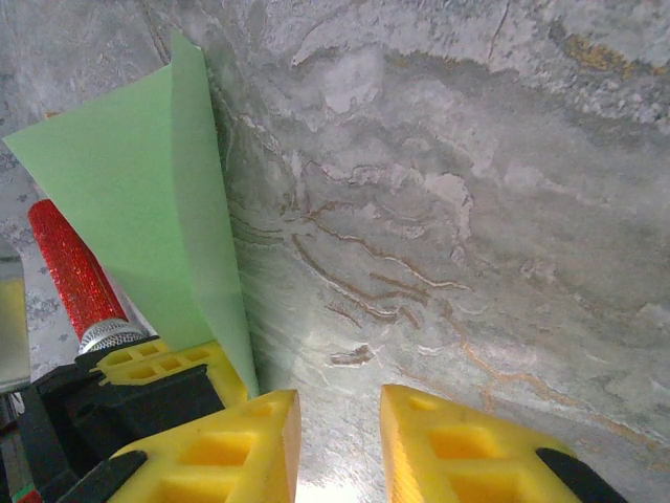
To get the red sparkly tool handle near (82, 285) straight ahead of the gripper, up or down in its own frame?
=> It's down.
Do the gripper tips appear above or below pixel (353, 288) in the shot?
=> In the shot, the gripper tips are below pixel (353, 288).
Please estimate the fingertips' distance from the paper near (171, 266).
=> 4.5 inches.
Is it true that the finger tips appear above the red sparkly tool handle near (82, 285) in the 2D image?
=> No.
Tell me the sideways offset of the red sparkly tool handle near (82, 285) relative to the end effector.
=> Close to 8.7 inches left.
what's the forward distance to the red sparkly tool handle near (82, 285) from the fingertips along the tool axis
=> The red sparkly tool handle near (82, 285): 9.4 inches.
